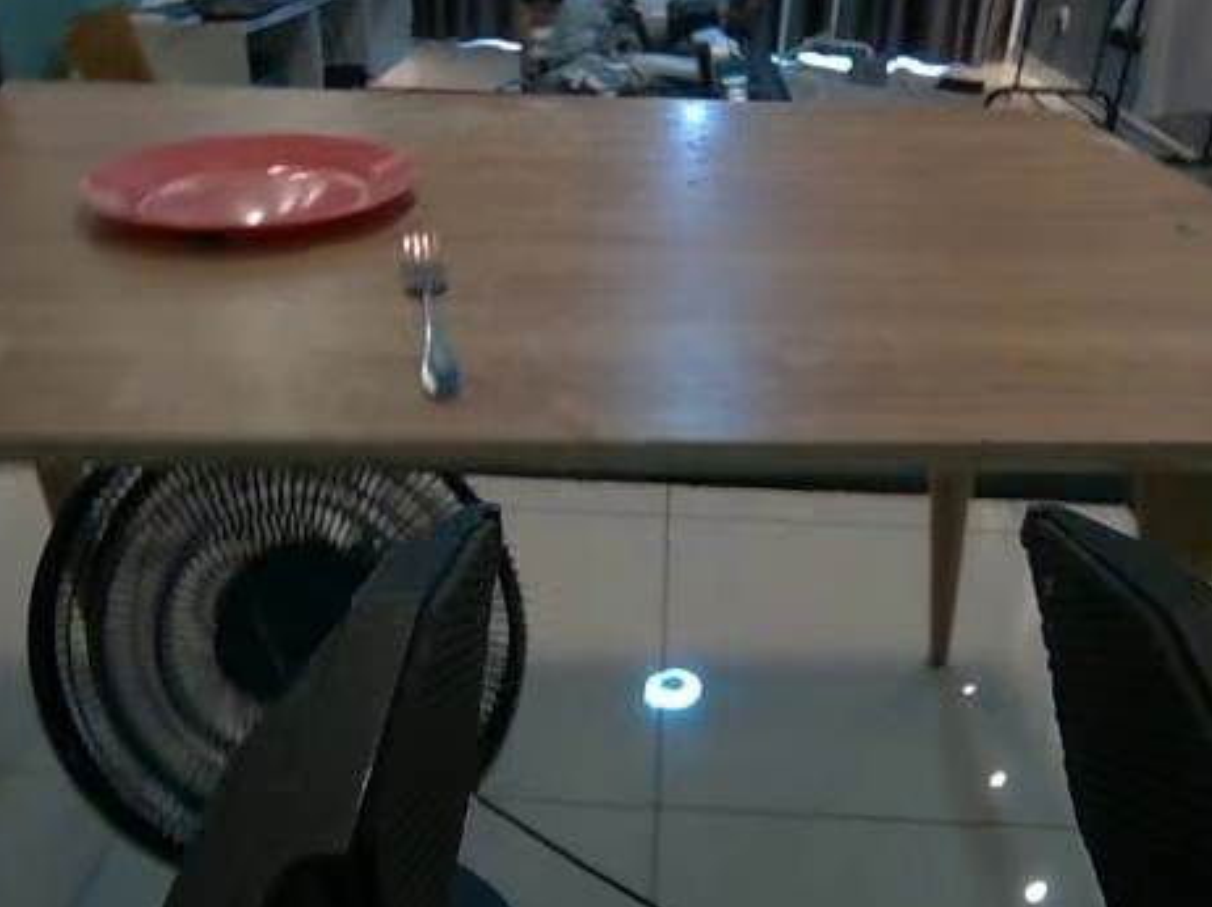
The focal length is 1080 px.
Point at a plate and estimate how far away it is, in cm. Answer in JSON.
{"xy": [247, 184], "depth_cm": 79.2}
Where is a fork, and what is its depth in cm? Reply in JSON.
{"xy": [426, 292], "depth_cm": 62.4}
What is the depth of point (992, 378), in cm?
55.6
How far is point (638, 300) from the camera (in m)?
0.636
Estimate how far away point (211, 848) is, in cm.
6.7
